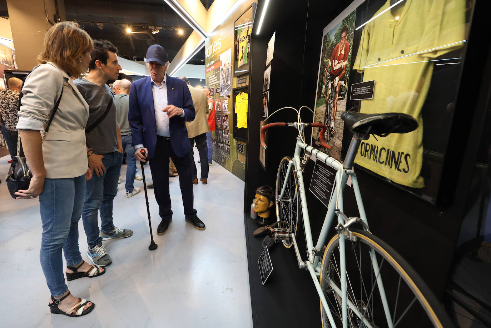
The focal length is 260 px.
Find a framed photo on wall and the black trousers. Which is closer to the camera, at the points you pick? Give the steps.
Framed photo on wall: at (242, 40), depth ≈ 342.4 cm
Black trousers: at (164, 179), depth ≈ 224.7 cm
Compare the depths: 224.7 < 342.4
Closer: black trousers
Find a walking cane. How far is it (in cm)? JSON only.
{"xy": [149, 223], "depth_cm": 206.1}
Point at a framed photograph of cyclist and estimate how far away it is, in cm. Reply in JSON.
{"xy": [334, 81], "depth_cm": 154.2}
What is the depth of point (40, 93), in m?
1.21
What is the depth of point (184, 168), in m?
2.27
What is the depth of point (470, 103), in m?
0.85
